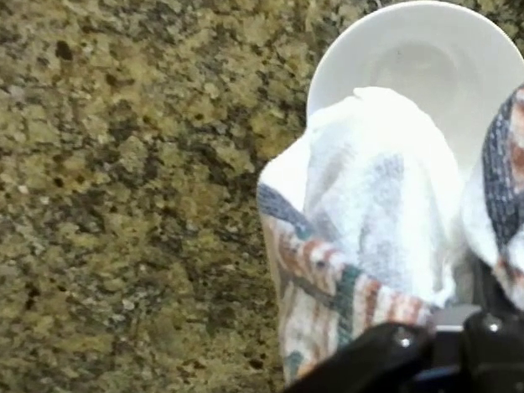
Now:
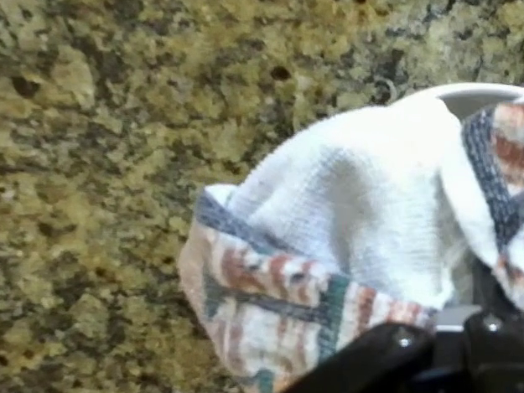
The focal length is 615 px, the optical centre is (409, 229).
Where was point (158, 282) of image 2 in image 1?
[189, 133]
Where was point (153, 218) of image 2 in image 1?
[192, 81]
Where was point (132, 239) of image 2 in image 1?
[174, 96]
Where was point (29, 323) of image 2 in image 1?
[85, 154]
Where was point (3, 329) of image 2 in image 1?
[64, 156]
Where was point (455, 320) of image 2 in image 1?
moved
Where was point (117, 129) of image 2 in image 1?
[177, 9]
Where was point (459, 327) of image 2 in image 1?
moved
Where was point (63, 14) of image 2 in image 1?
out of view
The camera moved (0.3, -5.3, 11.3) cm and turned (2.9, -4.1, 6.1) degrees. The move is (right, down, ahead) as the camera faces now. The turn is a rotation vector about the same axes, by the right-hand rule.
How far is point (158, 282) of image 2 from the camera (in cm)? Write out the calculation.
Match in image 1: (189, 133)
Lens distortion: small
Corrected for the turn = (189, 133) rotated by (-2.9, 4.1, -6.1) degrees = (231, 187)
Parallax in y = 187 - 282 = -95 px
Pixels from centre = 187 - 229 = -42 px
Depth = (focal length * move down - pixels from centre * move ahead) / parallax = (615 * (-5.3) - (-42) * 11.3) / (-95) = (-3259.5 - (-474.6)) / (-95) = -2784.9 / (-95) = 29.3 cm
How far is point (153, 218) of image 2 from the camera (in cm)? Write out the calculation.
Match in image 1: (192, 81)
Lens distortion: small
Corrected for the turn = (192, 81) rotated by (-2.9, 4.1, -6.1) degrees = (230, 137)
Parallax in y = 137 - 218 = -81 px
Pixels from centre = 137 - 229 = -92 px
Depth = (focal length * move down - pixels from centre * move ahead) / parallax = (615 * (-5.3) - (-92) * 11.3) / (-81) = (-3259.5 - (-1039.6)) / (-81) = -2219.9 / (-81) = 27.4 cm
